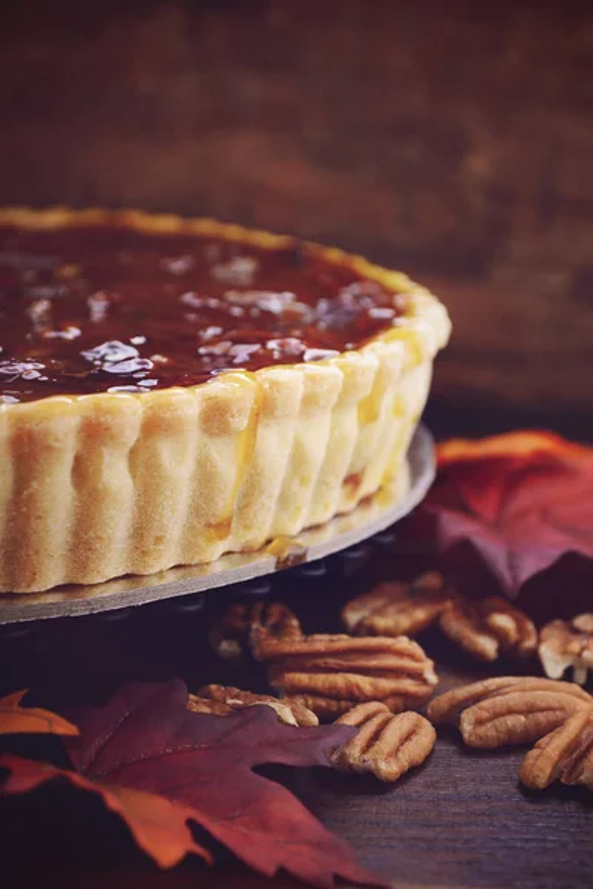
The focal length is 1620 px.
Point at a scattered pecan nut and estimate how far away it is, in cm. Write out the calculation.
Pixel: (350, 671)
Edge pixels: (269, 668), (436, 677)
Apparent size = √((436 − 269)² + (677 − 668)²) = 167 px
True size ≈ 3.6 cm
Distance = focal length × true size ÷ apparent size = 1620 × 3.6 ÷ 167 = 34.9 cm
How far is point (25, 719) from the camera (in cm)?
31.1
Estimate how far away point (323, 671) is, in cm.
34.9
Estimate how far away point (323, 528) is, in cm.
36.8
